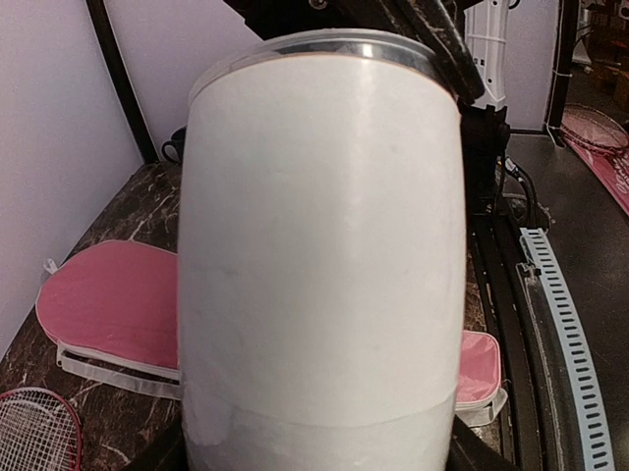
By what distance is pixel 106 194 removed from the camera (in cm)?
70.7

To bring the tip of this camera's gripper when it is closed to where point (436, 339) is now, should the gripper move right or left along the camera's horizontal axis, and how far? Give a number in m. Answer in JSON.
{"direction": "right", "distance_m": 0.019}

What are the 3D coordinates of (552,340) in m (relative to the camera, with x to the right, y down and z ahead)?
(0.274, 0.115, 0.293)

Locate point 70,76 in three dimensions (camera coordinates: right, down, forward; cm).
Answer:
(-51.8, -35.4, 55.6)

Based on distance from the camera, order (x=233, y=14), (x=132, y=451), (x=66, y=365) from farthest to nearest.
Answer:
(x=233, y=14), (x=66, y=365), (x=132, y=451)

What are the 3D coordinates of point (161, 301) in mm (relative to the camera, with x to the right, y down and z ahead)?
(-197, 88, 427)

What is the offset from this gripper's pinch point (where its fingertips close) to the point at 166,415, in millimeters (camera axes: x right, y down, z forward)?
(-154, 140, 217)

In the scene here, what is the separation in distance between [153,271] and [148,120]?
534mm

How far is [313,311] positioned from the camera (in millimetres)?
43

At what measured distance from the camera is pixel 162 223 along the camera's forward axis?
57.6 cm

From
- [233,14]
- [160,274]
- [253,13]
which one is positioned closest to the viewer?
[253,13]

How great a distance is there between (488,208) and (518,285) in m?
0.15

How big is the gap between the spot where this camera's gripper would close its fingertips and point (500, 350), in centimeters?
30.5

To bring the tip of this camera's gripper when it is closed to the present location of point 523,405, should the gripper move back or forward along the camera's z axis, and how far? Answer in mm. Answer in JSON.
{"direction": "forward", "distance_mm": 163}

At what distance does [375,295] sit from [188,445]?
0.05 metres

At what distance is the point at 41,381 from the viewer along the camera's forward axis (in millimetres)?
346

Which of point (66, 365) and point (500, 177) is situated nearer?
point (66, 365)

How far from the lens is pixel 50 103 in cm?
51.8

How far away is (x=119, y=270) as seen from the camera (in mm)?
484

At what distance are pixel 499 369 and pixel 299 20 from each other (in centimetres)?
32.5

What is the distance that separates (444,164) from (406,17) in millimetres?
35

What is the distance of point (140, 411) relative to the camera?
12.35 inches

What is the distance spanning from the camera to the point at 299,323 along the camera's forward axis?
43 millimetres

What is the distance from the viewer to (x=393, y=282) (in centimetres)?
4.5

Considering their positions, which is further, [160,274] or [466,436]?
[160,274]

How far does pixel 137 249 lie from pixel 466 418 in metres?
0.53

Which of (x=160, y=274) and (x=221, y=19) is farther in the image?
(x=221, y=19)
